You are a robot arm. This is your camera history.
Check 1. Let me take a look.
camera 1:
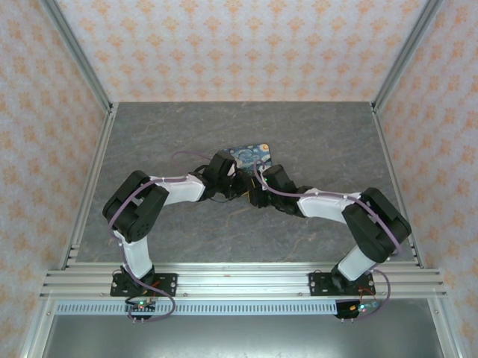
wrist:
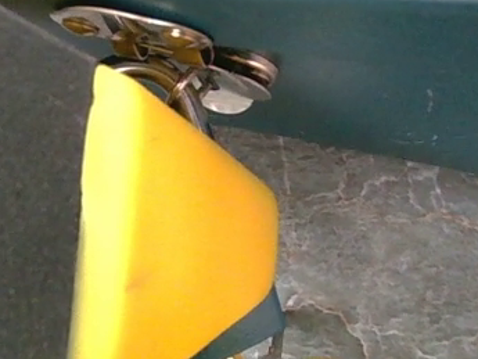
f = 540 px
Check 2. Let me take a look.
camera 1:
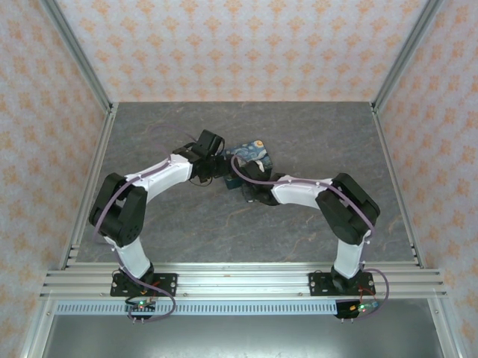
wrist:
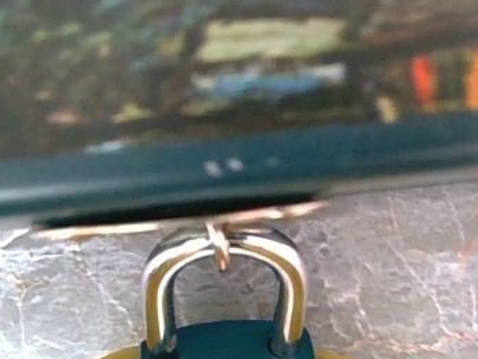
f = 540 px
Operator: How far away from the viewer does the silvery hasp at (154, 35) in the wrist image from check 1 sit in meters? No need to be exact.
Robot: 0.07 m
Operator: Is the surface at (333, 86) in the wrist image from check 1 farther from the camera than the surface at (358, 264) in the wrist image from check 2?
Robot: no
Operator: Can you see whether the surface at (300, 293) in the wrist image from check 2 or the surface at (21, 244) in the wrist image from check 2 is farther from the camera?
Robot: the surface at (21, 244) in the wrist image from check 2
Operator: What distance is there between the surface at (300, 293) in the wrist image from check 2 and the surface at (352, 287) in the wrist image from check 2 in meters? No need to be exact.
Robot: 0.03 m
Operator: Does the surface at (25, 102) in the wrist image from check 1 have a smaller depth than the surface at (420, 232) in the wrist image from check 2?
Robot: yes
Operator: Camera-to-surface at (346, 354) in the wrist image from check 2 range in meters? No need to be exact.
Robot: 0.10 m
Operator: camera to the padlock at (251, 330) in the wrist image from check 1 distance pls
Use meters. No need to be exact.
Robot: 0.08 m
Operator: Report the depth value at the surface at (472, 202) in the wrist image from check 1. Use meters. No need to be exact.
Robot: 0.12 m
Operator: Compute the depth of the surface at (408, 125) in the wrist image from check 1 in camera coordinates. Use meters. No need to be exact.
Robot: 0.09 m
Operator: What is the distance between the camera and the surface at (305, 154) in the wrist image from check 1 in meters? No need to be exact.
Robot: 0.13 m
